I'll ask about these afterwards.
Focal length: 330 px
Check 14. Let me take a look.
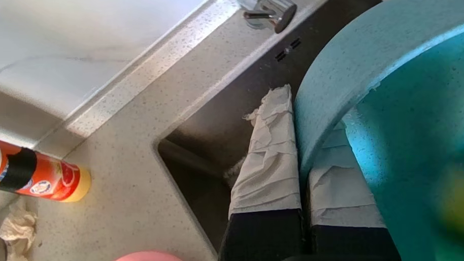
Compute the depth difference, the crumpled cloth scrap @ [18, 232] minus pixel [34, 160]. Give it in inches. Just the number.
3.0
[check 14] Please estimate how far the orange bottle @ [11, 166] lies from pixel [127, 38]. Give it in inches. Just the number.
8.4
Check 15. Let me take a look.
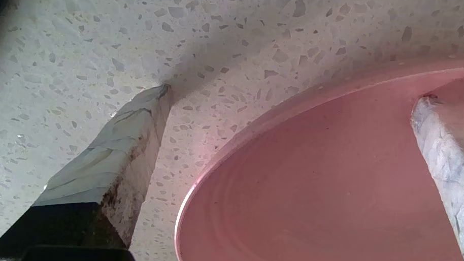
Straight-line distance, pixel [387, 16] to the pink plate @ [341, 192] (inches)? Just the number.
3.4
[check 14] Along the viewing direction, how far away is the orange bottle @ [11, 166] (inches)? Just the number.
15.8
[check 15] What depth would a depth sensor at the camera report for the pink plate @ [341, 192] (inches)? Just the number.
6.4
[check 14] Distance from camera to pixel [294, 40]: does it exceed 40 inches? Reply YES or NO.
NO
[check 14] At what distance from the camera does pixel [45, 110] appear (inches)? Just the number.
19.2
